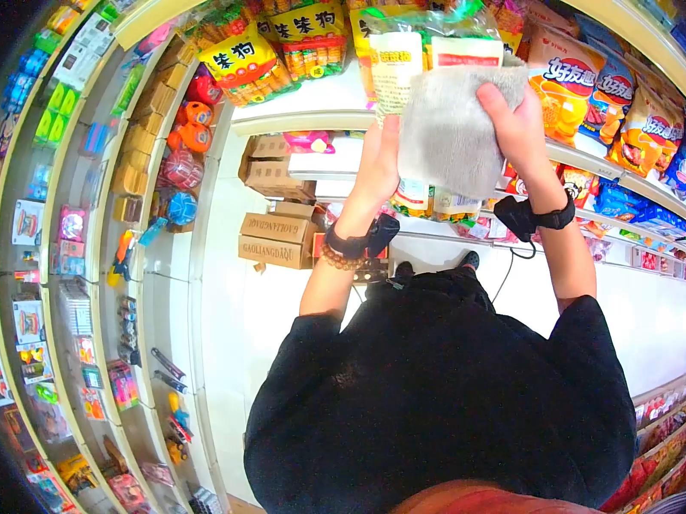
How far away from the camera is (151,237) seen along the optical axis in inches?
48.69

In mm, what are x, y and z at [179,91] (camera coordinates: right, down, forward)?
(-1071, -1055, 1201)

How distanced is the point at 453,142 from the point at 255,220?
1260 millimetres

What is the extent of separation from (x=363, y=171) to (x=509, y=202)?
0.634 feet

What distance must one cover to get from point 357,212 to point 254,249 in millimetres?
1122

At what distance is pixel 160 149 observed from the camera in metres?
1.254

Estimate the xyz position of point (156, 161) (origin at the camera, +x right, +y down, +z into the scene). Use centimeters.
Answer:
(-116.8, -59.0, 126.2)

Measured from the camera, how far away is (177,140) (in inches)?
52.72

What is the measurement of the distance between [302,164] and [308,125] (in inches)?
14.21

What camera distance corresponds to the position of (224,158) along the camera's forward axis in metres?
1.768

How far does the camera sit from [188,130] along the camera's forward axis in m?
1.374

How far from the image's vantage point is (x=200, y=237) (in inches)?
67.70

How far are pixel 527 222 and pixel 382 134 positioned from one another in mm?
215

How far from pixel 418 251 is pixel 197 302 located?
1560mm

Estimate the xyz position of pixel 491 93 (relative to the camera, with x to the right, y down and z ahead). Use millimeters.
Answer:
(128, -145, 172)

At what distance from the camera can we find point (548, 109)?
0.282 meters

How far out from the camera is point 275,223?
4.342 feet

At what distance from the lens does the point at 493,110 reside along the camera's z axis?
18.6cm
